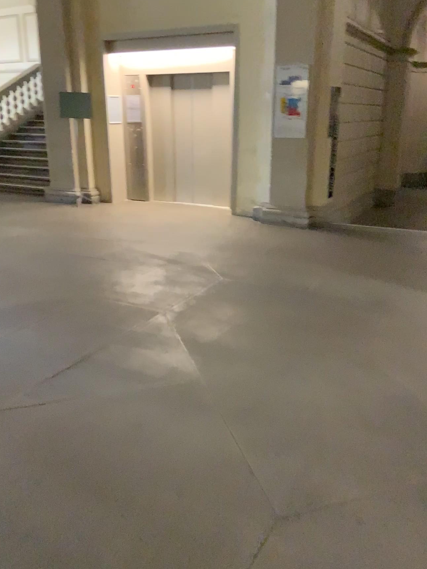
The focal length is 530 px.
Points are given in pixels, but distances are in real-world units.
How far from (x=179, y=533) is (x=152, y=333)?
188cm

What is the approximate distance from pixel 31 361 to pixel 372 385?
6.81ft

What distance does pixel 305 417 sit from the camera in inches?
107

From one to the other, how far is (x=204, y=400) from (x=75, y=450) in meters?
0.74

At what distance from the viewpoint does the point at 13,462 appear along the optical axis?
2349 millimetres

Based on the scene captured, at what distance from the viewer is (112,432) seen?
2.58 meters

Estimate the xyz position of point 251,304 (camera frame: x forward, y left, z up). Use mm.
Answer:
(4276, -304, -162)

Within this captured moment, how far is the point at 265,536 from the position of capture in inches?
77.5

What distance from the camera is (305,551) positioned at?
1.90m

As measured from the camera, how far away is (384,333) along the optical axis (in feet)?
12.3

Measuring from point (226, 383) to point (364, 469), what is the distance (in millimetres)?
972

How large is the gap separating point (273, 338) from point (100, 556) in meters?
2.04

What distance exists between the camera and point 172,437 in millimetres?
2551

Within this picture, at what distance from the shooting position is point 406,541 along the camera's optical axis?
1952 mm

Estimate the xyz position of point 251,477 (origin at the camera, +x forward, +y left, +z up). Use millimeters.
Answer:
(2284, -161, -829)

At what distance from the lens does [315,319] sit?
3.99 meters

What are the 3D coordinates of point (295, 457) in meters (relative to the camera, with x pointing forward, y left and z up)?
(2.42, -0.37, -0.79)

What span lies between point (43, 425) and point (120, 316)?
1.49 m
